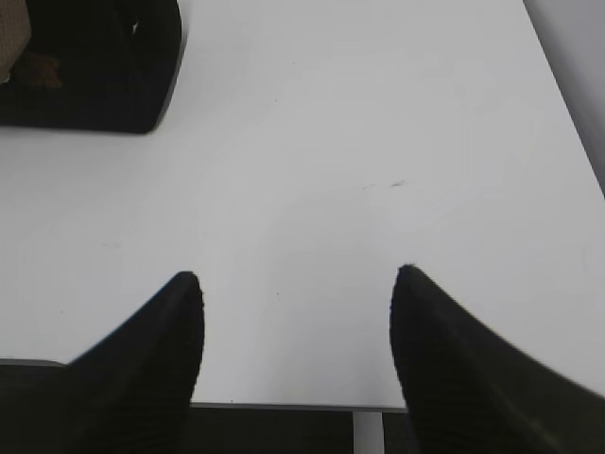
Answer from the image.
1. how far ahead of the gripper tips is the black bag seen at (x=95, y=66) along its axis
12.0 in.
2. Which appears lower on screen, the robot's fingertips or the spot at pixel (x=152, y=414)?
The spot at pixel (x=152, y=414).
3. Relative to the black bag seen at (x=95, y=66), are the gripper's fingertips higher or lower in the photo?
Lower.
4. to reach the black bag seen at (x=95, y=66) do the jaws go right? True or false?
False.
